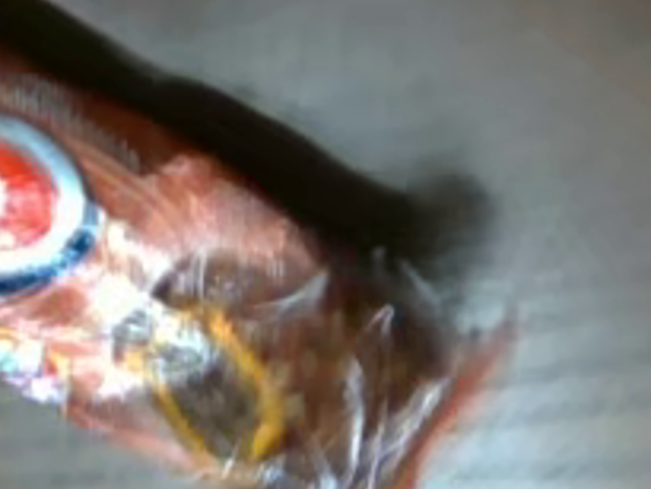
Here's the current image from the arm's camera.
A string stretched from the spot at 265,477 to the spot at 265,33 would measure 6 cm.
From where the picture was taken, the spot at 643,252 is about 16 cm away.
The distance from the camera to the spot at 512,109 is 15 cm.
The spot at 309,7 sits 14 cm from the camera.
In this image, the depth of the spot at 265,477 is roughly 15 cm.
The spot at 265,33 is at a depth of 14 cm.
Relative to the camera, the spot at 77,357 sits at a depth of 14 cm.
